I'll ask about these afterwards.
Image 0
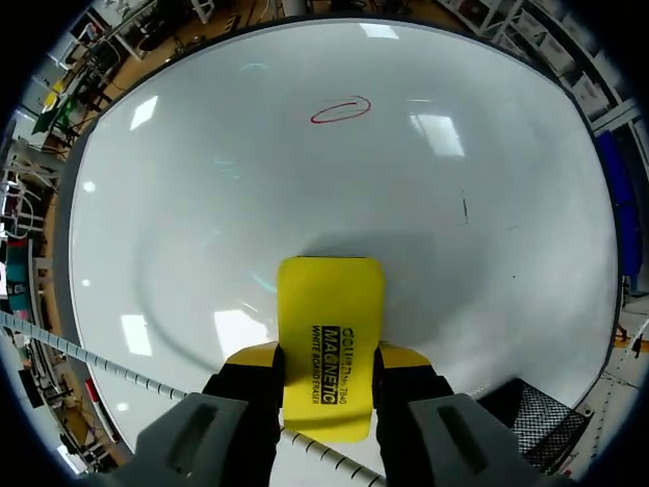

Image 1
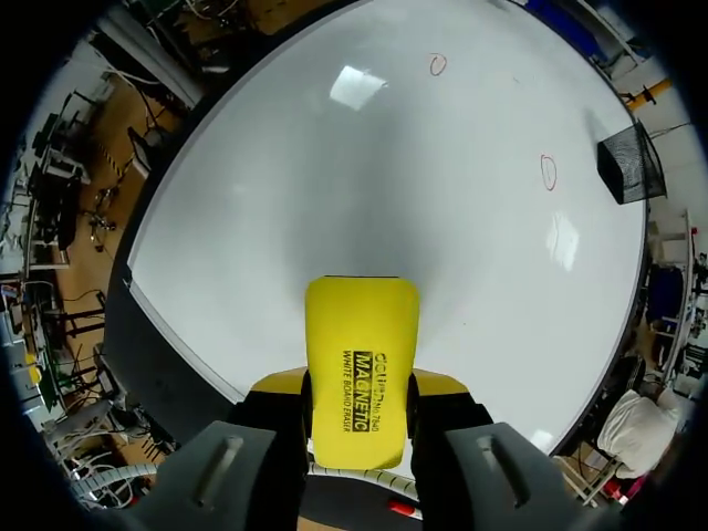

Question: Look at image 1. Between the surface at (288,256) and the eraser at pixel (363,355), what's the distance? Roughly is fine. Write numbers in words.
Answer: One hundred one millimetres.

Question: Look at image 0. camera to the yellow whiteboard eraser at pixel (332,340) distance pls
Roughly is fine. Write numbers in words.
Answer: Eighty-eight millimetres.

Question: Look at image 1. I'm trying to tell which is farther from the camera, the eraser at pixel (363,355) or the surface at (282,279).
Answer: The surface at (282,279).

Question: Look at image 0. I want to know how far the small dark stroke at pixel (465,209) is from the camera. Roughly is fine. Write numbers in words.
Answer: One hundred twenty-three millimetres.

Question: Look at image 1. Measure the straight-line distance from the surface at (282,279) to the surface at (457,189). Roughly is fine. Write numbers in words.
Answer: One hundred forty-seven millimetres.

